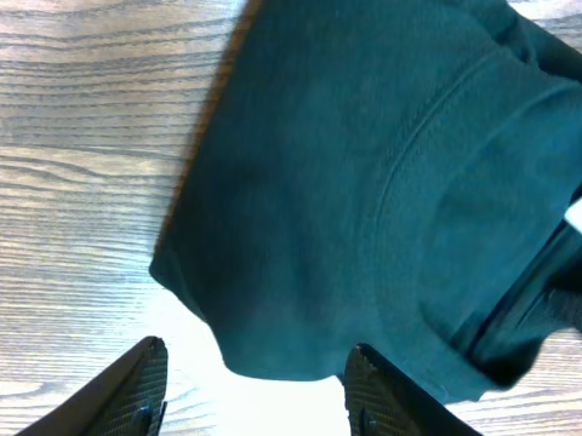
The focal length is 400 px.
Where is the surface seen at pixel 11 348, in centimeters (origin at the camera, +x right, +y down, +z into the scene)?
(-17.7, 8.3, 23.3)

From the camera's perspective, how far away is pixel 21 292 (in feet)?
0.716

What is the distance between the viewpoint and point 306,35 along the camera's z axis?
6.69 inches

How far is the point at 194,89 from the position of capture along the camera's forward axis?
0.186 meters

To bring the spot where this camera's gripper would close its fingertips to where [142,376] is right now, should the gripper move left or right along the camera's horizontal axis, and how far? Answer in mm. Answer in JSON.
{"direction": "left", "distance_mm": 21}

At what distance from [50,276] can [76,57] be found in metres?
0.124

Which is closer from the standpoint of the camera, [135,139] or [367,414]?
[367,414]

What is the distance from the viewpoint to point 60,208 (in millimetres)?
201

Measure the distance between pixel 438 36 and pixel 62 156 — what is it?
18.5cm

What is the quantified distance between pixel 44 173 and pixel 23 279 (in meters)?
0.068

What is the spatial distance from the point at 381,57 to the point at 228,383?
0.726ft

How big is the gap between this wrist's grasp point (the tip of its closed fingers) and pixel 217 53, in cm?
14.2

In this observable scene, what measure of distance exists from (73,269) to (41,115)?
0.087 metres

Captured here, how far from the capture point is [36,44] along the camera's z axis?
16.8 cm

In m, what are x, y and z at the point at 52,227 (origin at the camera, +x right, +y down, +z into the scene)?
(-0.130, 0.005, 0.204)

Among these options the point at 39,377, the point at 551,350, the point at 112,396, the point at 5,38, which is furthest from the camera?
the point at 551,350

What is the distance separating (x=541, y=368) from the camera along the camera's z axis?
0.295 m

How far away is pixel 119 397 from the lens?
6.4cm

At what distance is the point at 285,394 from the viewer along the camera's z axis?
277 mm

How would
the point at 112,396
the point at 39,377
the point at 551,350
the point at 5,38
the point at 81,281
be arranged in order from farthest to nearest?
1. the point at 551,350
2. the point at 39,377
3. the point at 81,281
4. the point at 5,38
5. the point at 112,396

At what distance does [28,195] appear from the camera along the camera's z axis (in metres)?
0.196

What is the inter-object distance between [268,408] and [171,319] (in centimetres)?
10.3

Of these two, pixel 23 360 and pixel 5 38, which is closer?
pixel 5 38

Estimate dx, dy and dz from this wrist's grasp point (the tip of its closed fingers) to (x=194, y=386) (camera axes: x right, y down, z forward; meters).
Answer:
(-0.058, 0.082, 0.170)

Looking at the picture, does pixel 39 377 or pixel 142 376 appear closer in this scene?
pixel 142 376

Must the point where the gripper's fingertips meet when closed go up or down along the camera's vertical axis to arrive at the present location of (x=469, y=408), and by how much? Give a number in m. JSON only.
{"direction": "down", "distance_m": 0.110}

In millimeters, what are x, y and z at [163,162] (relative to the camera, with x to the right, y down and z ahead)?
(-66, -28, 198)
